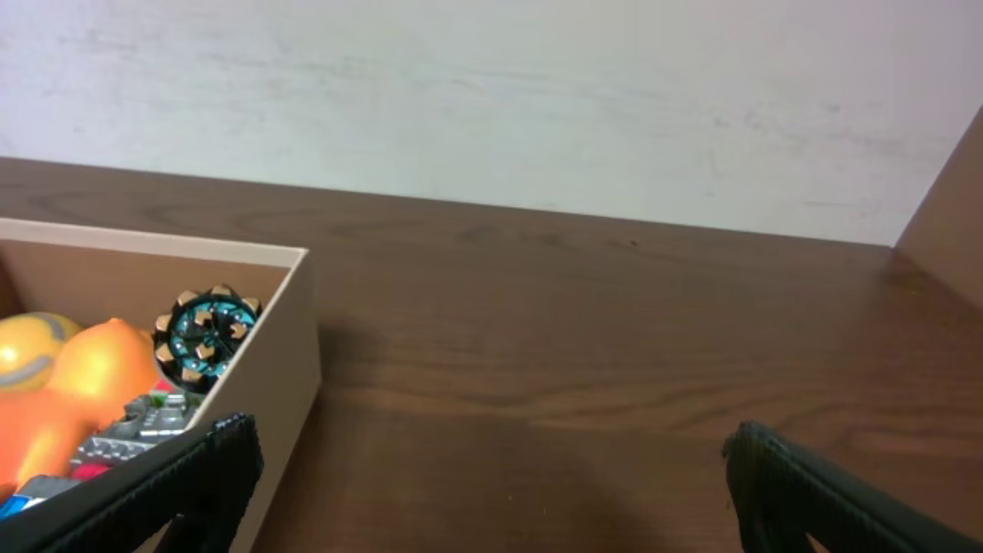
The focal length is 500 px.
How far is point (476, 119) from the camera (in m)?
0.561
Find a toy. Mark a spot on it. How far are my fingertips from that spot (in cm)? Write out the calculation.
Where the fingertips would meet: pixel (486, 457), depth: about 9.5 cm
Toy: pixel (206, 324), depth: about 22.4 cm
Ahead = object depth - fingertip depth = 22.4 - 9.5 = 12.9 cm
Right of the fingertips: about -12.7 cm
Down from the fingertips: about -1.2 cm
Straight-line distance = sqrt(ahead^2 + right^2 + down^2) = sqrt(12.9^2 + (-12.7)^2 + (-1.2)^2) = 18.1 cm
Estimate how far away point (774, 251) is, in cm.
57.8
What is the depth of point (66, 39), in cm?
53.0
